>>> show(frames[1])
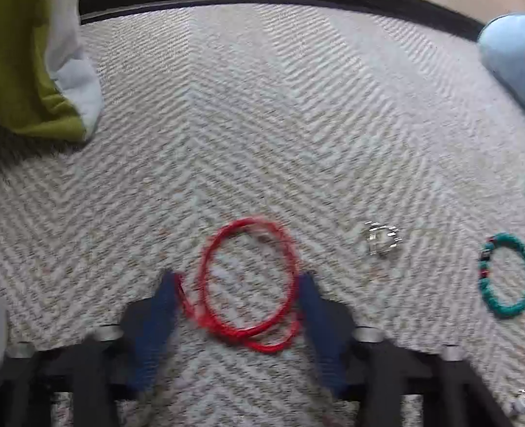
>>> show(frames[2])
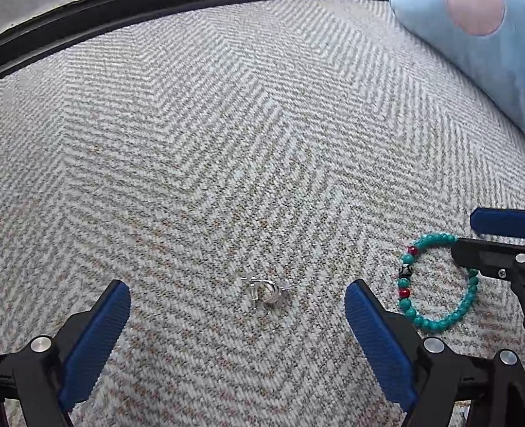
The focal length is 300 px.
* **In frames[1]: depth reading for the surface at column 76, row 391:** 5cm
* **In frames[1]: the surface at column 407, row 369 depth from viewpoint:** 7cm
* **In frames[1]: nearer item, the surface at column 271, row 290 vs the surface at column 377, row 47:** The surface at column 271, row 290
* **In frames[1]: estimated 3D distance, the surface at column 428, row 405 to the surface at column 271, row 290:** 8cm
